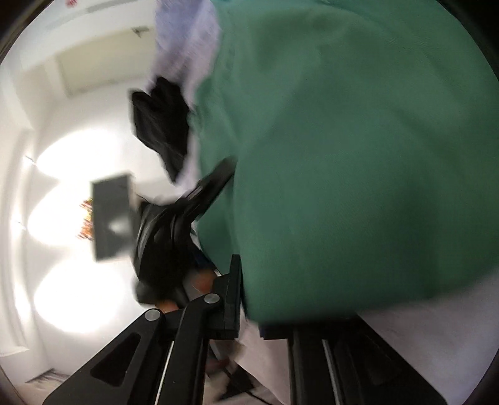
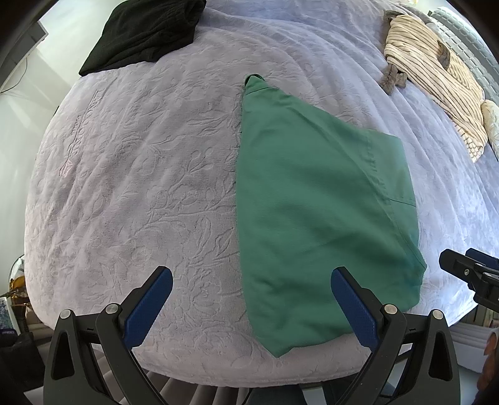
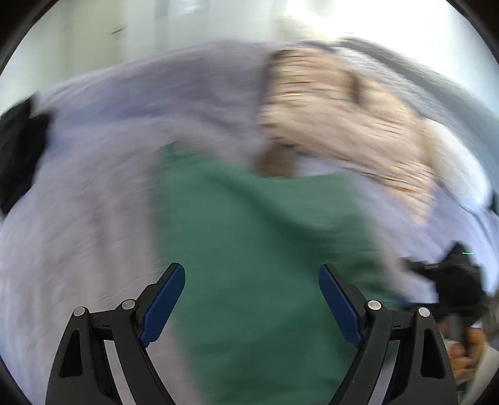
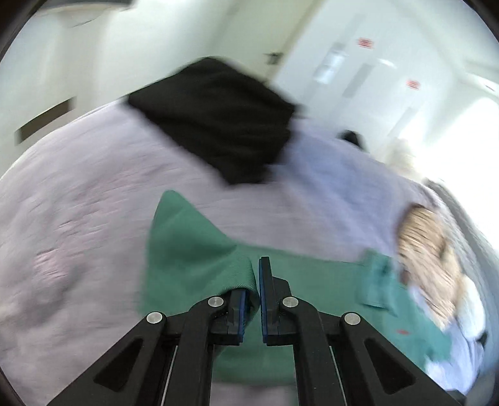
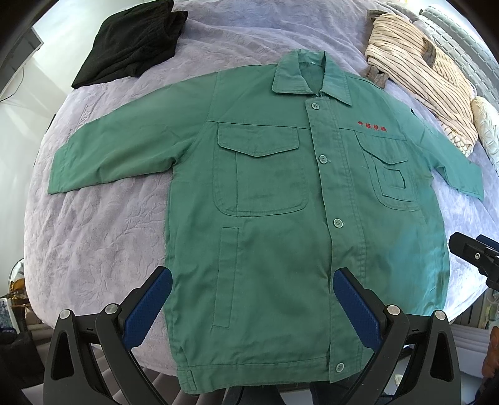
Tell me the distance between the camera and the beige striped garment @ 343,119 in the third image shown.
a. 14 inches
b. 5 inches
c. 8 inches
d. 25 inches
a.
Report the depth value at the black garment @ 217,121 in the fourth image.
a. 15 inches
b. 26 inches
a.
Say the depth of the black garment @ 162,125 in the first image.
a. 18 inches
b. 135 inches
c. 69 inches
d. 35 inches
a.
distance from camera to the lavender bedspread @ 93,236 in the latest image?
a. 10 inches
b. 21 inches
a.
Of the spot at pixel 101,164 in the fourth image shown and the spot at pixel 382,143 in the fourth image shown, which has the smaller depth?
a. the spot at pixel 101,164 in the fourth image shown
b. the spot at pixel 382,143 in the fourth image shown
a.
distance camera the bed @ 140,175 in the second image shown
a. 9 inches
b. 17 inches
a.
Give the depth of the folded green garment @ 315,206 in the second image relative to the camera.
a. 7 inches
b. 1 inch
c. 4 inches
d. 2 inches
a.
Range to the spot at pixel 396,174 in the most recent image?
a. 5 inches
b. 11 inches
b.
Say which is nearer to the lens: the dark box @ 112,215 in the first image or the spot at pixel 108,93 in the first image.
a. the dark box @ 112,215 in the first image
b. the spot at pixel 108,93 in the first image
a.
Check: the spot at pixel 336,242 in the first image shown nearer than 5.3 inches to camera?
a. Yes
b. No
a.
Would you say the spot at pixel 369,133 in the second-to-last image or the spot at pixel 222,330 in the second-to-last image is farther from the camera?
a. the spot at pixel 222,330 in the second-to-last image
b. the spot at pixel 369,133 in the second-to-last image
b.
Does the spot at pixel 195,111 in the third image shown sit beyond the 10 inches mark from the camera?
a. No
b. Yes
b.
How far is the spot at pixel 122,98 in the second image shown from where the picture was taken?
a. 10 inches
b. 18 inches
a.
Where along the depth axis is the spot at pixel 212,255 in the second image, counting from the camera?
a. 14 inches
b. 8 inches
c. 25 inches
b.
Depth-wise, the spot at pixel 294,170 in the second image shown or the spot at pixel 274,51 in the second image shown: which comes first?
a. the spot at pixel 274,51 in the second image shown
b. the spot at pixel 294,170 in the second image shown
b.
